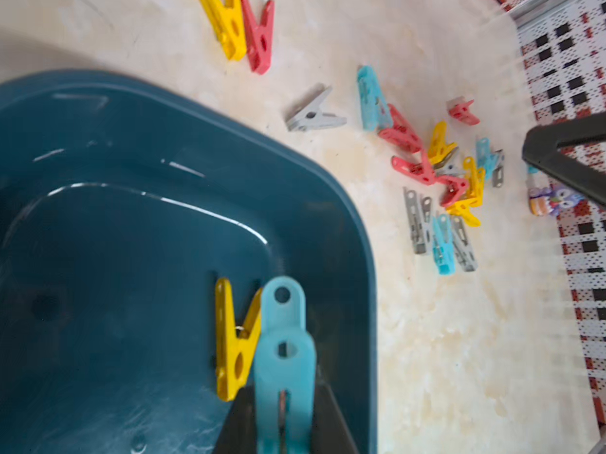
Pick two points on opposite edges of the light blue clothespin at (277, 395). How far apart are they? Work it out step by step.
True size ≈ 1.5 cm
Edge pixels: (255, 395), (313, 395)
Size in pixels = 313 − 255 = 58 px
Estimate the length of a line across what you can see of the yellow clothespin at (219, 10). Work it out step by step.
True size ≈ 2.3 cm
Edge pixels: (208, 16), (240, 1)
Size in pixels = √((240 − 208)² + (16 − 1)²) = 35 px
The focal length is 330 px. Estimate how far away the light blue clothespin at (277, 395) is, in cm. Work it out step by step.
Depth = focal length × true size / size in pixels = 330 × 1.5 / 58 = 8.5 cm
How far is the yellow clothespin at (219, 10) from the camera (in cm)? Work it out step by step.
Depth = focal length × true size / size in pixels = 330 × 2.3 / 35 = 21.7 cm
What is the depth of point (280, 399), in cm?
8.3
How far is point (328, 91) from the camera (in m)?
0.253
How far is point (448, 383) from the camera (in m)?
0.295
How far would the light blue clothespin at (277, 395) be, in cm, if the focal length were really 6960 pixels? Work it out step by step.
Depth = focal length × true size / size in pixels = 6960 × 1.5 / 58 = 180.0 cm
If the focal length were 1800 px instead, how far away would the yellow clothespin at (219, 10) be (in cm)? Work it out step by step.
Depth = focal length × true size / size in pixels = 1800 × 2.3 / 35 = 118.3 cm
